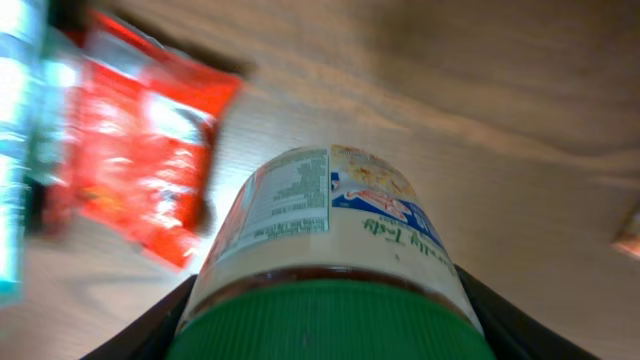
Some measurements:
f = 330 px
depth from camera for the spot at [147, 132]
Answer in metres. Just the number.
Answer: 0.219
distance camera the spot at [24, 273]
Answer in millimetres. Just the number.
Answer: 309
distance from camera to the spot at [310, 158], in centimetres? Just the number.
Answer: 9.9
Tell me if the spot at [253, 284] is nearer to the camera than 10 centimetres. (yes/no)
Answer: yes
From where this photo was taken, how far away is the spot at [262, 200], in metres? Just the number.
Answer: 0.086
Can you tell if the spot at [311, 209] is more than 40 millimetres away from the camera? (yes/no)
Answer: yes
